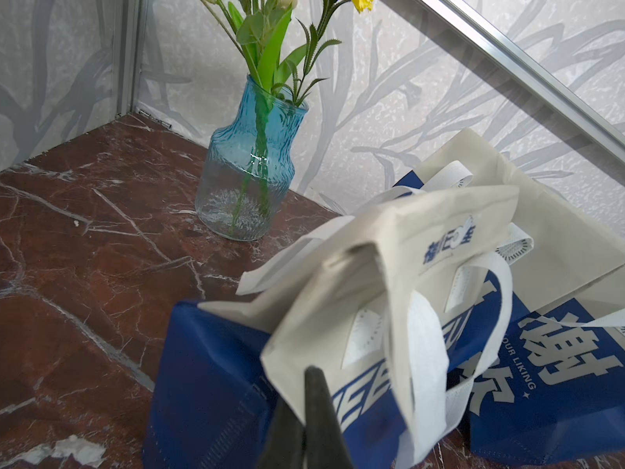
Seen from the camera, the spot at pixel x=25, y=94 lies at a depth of 13 inches.
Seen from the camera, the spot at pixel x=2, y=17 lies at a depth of 11 inches.
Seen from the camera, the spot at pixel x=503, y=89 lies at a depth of 20 inches.
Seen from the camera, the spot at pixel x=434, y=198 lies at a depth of 4 inches.
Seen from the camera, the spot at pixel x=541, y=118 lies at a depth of 21 inches.
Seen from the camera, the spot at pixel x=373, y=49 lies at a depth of 19 inches.
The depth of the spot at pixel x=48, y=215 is 11 inches.
